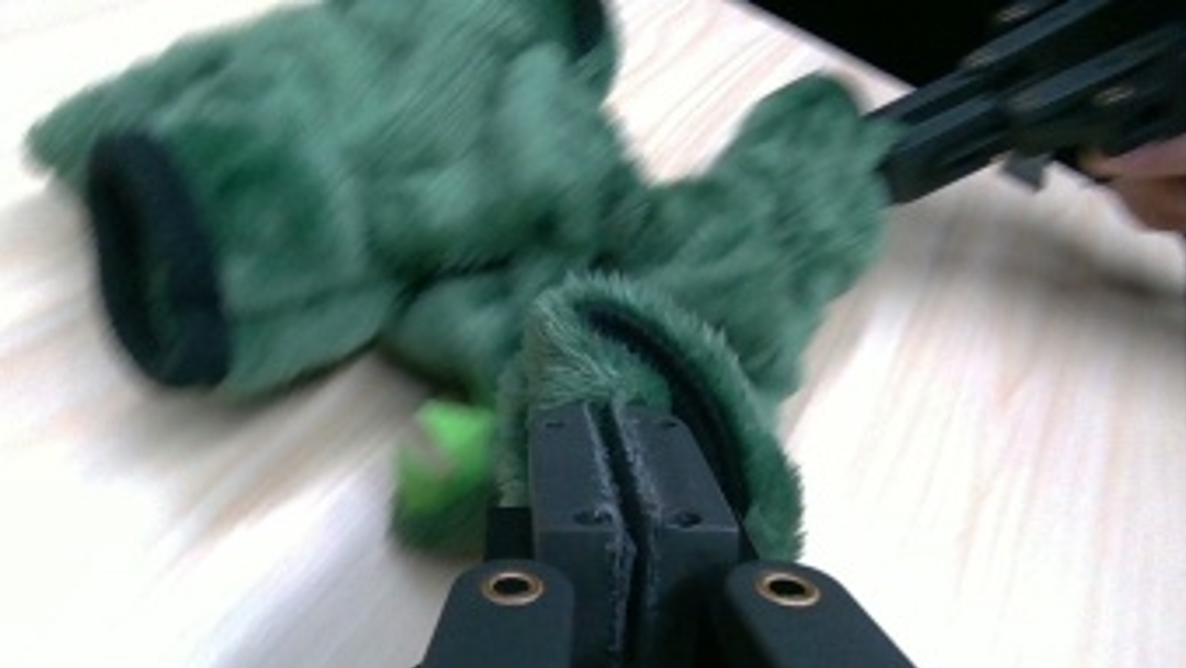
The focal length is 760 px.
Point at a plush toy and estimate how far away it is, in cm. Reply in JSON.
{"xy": [358, 180], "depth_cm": 16.9}
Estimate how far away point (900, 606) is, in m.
0.196
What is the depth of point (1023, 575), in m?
0.212
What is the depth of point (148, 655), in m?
0.147
